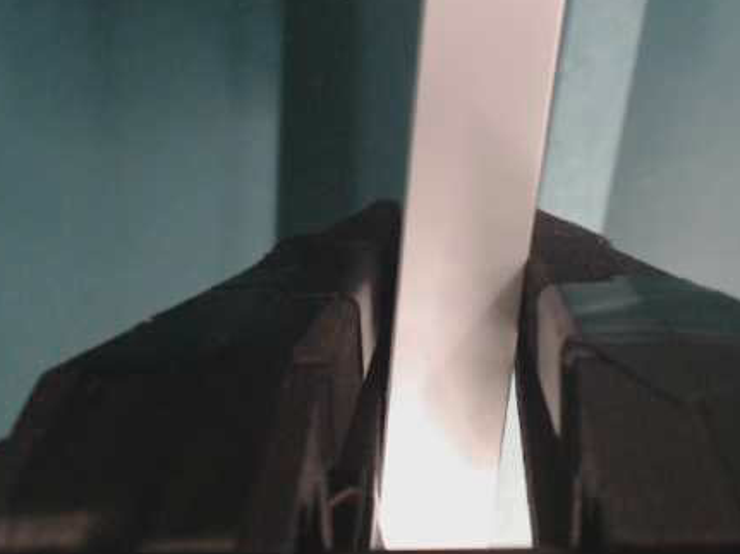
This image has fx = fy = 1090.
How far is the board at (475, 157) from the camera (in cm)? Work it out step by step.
True size ≈ 1.5 cm
Edges: (411, 152), (541, 163)
Apparent size = √((541 - 411)² + (163 - 152)²) = 130 px
Distance from the camera = focal length × true size / apparent size = 1090 × 1.5 / 130 = 12.6 cm
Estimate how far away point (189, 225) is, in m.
0.190
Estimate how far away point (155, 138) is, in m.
0.185
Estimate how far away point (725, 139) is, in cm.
18.8
